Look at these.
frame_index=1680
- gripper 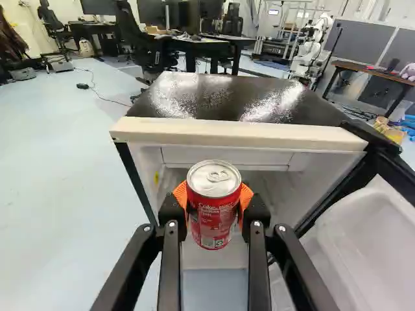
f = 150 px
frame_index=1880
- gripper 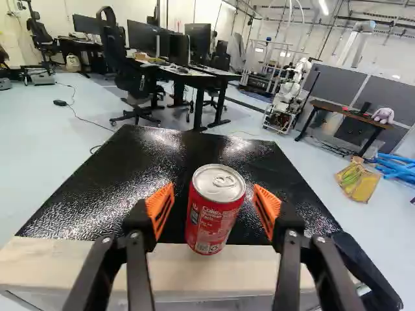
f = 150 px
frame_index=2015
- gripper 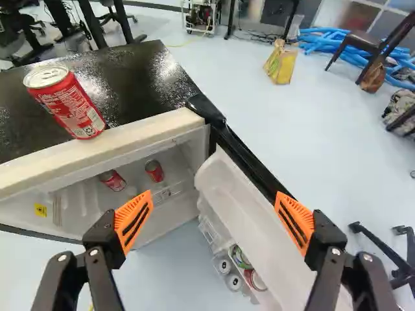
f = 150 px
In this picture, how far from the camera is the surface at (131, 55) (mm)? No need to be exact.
Looks like 437mm.
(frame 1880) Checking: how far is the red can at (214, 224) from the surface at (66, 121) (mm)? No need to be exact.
Around 2627mm.
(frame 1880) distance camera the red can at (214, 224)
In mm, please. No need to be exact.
Somewhere near 151mm.
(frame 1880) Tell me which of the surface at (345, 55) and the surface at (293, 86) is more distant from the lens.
The surface at (345, 55) is farther.
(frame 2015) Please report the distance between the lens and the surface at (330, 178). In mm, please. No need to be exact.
Depth: 1230mm.
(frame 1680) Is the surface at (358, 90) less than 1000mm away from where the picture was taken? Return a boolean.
false
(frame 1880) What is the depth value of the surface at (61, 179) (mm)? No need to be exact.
The camera is 1195mm from the surface at (61, 179).
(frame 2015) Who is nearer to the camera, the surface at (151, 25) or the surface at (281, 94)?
It looks like the surface at (281, 94) is nearer.
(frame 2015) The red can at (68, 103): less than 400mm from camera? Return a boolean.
true
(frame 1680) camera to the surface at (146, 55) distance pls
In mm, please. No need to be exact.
That's 1689mm.
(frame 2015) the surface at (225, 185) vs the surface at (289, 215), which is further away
The surface at (225, 185), I'd say.
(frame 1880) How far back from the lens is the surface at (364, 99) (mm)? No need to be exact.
The camera is 2527mm from the surface at (364, 99).
